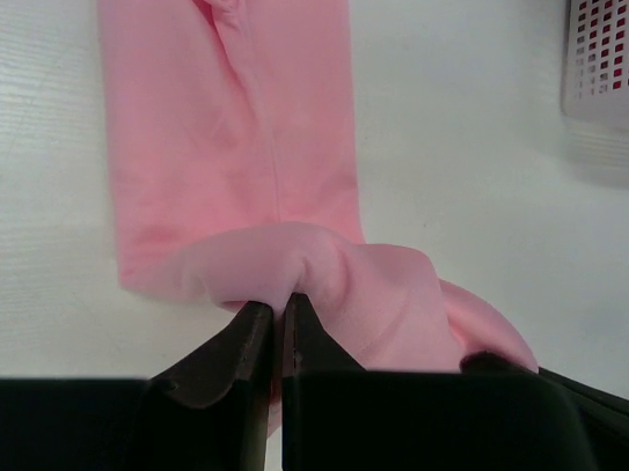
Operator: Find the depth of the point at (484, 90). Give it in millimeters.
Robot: 407mm
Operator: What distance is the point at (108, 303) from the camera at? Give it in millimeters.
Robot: 256mm
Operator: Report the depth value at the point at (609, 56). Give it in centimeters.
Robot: 41.0cm
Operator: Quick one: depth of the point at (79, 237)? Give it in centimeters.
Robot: 24.6cm
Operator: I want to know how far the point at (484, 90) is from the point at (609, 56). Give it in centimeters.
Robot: 11.4cm
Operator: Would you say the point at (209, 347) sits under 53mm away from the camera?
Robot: No
